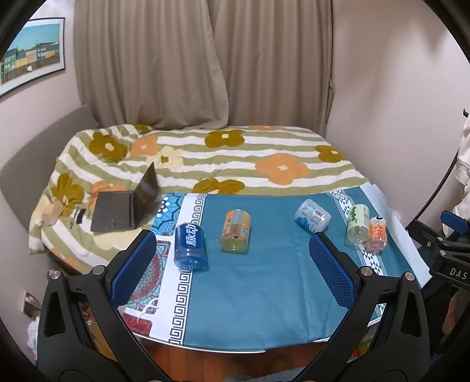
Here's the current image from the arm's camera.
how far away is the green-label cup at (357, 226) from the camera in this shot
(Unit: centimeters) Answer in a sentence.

The range from the camera to the green-label cup at (357, 226) is 35.0 cm.

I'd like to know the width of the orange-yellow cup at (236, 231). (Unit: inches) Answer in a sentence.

The estimated width of the orange-yellow cup at (236, 231) is 2.3 in.

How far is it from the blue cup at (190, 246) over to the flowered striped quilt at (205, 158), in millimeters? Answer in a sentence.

Measured point to point, the blue cup at (190, 246) and the flowered striped quilt at (205, 158) are 773 mm apart.

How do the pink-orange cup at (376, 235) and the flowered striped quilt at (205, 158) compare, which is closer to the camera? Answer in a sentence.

Between the pink-orange cup at (376, 235) and the flowered striped quilt at (205, 158), the one that comes first in depth is the pink-orange cup.

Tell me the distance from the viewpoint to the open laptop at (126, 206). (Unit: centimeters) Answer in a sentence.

The range from the camera to the open laptop at (126, 206) is 75.3 cm.

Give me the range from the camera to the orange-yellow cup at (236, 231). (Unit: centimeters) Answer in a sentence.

From the lens, the orange-yellow cup at (236, 231) is about 36.1 cm away.

